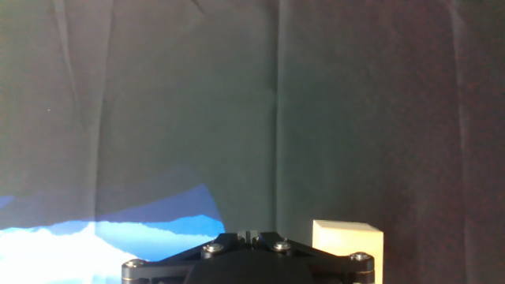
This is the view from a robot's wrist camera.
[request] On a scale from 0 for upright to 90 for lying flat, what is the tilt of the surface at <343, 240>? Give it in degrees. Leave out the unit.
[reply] 88
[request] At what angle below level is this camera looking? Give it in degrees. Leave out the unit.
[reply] 83
